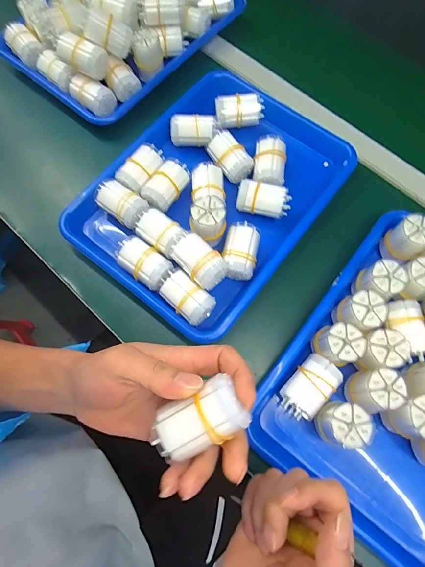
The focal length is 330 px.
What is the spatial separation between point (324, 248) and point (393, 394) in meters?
0.200

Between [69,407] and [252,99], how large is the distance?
0.421 m

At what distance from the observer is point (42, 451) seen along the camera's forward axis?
34.9 centimetres

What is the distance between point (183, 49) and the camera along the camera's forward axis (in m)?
0.506

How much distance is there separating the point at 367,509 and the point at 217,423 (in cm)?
23.8

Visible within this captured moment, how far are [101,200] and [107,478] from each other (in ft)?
1.150

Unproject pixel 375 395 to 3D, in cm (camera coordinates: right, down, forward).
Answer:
(15.3, 10.5, 31.0)

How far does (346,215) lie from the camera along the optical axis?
1.519 ft

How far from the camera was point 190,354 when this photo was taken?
25.0cm

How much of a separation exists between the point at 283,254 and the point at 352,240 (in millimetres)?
120

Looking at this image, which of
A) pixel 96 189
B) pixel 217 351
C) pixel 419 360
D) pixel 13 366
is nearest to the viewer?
pixel 217 351

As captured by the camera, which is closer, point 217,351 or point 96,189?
point 217,351

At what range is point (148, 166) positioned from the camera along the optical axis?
423 mm

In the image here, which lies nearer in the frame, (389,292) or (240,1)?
(389,292)

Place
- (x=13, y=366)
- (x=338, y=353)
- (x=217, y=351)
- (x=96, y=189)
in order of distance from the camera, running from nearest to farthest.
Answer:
(x=217, y=351) < (x=13, y=366) < (x=338, y=353) < (x=96, y=189)

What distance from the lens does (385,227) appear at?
1.329 feet

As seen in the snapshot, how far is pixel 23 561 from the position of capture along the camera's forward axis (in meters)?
0.257

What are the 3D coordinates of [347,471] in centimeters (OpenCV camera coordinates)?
(14.0, 19.4, 34.2)

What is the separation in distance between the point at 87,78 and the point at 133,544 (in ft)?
2.019

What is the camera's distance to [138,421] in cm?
26.9

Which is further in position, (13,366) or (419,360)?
(419,360)

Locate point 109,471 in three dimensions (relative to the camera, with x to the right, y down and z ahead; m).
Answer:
(-0.133, 0.244, 0.431)

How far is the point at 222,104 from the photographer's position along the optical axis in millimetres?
450
